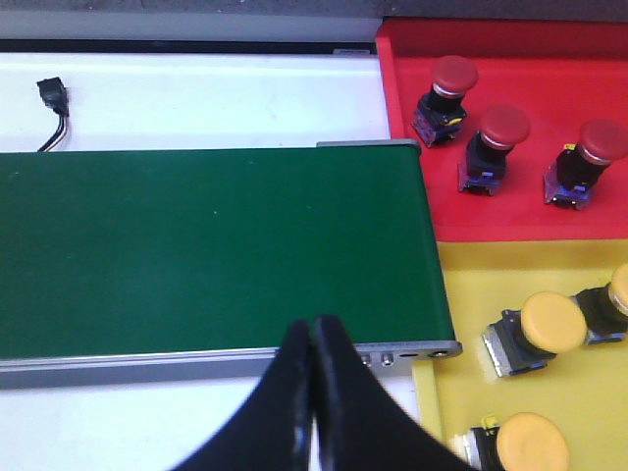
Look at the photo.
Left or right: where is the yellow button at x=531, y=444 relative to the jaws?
right
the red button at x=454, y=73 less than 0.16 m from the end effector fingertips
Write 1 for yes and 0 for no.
0
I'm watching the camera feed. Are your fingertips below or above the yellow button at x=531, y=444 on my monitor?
above
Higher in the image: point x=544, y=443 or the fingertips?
the fingertips
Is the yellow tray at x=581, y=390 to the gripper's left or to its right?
right
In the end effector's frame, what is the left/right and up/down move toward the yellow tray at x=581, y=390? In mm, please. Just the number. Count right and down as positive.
187, 160
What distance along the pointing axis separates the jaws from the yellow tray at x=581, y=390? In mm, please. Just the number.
186
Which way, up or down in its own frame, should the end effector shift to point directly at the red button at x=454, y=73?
up
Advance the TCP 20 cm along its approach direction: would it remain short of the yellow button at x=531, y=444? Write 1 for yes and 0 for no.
0
